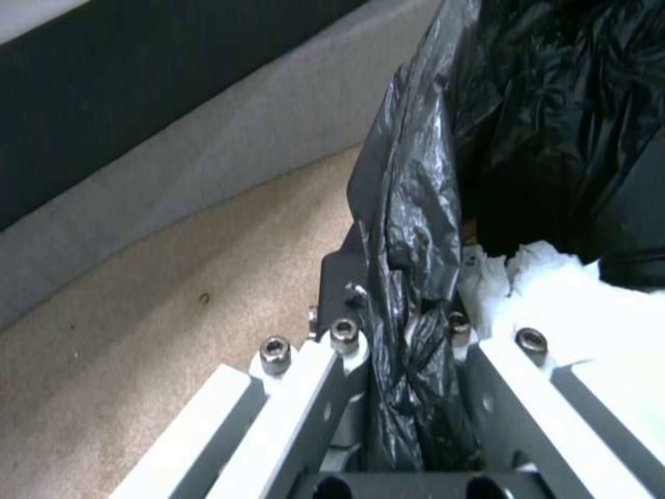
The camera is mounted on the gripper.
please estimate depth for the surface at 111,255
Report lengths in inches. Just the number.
21.2
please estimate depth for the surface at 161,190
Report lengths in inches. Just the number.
19.9
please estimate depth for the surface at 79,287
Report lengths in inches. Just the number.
20.4
